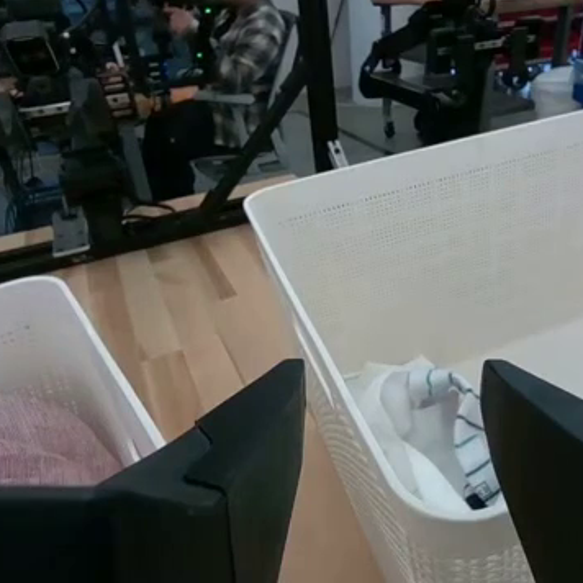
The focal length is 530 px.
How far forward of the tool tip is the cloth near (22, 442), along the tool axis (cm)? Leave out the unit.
11.1
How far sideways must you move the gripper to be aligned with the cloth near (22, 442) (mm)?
left 164
